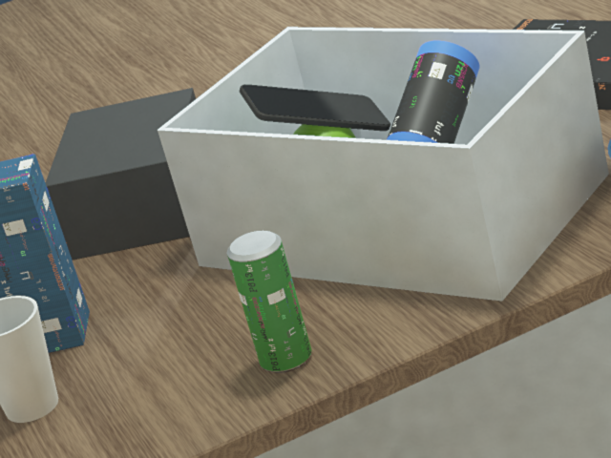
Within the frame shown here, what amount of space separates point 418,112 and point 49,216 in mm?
396

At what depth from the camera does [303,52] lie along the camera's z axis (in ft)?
6.497

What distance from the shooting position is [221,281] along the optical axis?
1.836 meters

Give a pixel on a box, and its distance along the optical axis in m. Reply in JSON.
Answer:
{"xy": [38, 255], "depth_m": 1.732}

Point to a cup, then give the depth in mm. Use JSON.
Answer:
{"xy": [24, 362], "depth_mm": 1639}

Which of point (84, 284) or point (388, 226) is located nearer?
point (388, 226)

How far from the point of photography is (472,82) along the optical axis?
1.768 metres

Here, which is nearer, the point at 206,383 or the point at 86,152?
the point at 206,383

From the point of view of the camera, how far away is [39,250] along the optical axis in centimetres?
172.9

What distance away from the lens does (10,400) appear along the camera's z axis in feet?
5.447

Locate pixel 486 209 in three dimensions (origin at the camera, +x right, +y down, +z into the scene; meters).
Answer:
(0.173, -0.019, 1.622)

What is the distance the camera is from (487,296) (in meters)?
1.670

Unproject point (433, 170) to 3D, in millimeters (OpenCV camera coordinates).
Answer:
(123, -56, 1624)

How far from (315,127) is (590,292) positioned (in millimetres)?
351

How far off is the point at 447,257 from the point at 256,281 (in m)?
0.204

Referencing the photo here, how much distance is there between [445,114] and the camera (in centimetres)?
173.3

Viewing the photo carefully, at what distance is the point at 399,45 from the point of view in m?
1.898

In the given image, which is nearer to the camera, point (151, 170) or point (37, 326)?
point (37, 326)

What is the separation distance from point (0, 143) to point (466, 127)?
74.0 cm
